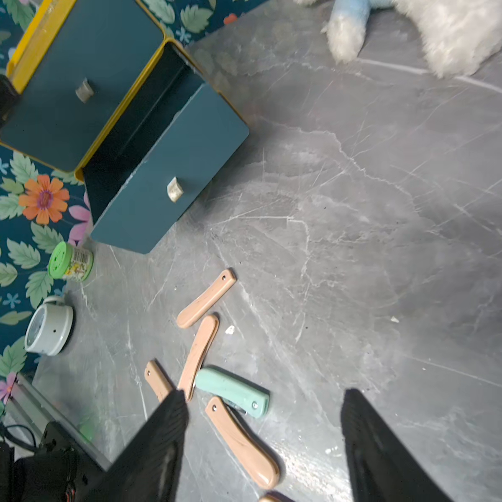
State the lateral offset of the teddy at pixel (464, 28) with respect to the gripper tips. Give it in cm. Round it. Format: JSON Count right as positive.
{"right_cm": 17}

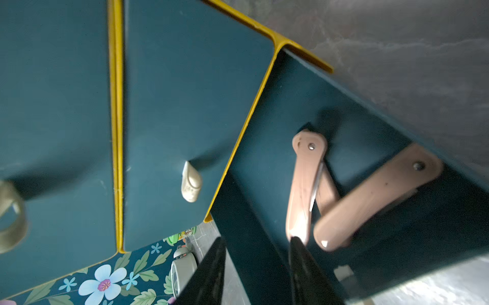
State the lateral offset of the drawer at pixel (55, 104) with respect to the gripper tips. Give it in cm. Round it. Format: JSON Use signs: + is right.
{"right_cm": -7}

